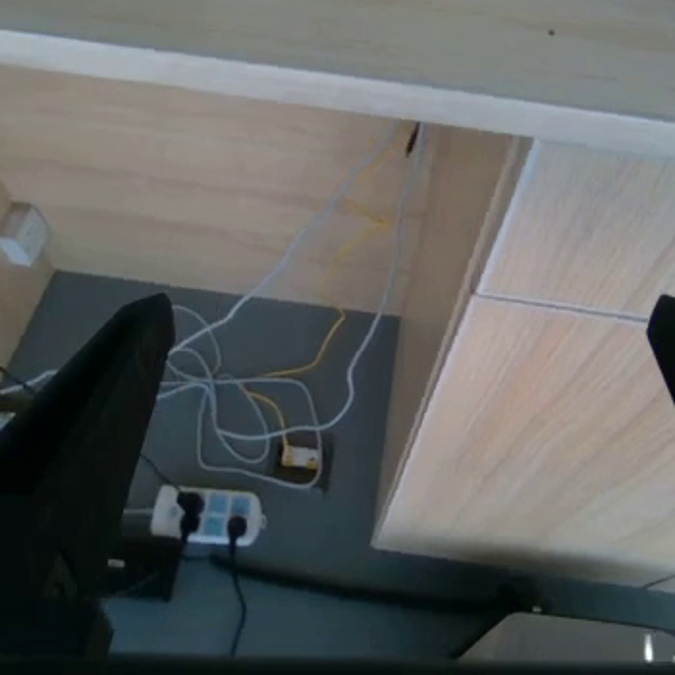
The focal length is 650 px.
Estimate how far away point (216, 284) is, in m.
1.193
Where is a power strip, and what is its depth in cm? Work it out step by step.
Location: (226, 502)
Endpoints: (206, 542), (211, 488)
Apparent span = √((211 - 206)² + (542 - 488)²) = 54 px
Real span ≈ 8.1 cm
Distance = focal length × real span / apparent span = 650 × 8.1 / 54 = 97.5 cm
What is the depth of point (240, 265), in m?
1.142
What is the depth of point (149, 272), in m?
1.187
